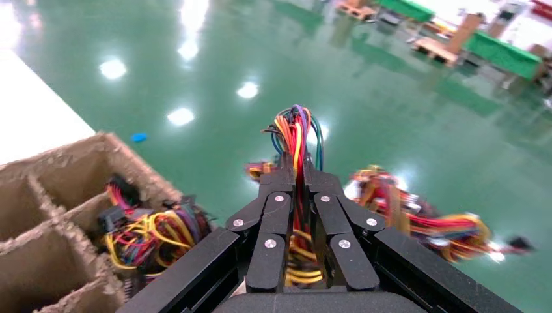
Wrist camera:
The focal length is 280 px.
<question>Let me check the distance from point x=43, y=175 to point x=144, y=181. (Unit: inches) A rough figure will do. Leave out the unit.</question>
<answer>5</answer>
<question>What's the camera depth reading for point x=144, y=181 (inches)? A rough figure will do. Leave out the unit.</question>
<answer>14</answer>
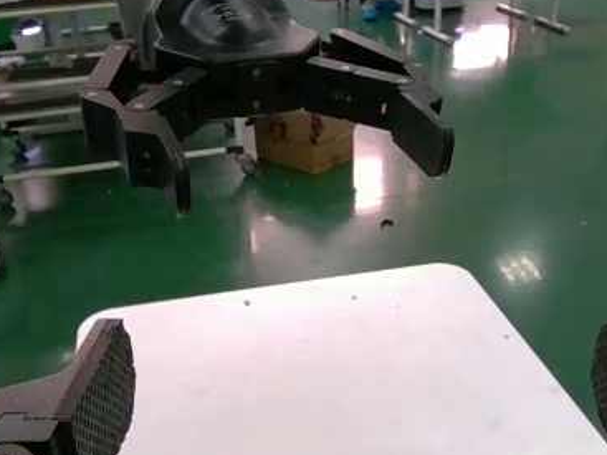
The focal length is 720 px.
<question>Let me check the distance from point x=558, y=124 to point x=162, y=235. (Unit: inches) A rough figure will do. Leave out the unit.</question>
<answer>73</answer>
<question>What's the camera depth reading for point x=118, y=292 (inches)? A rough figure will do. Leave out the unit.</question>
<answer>88</answer>
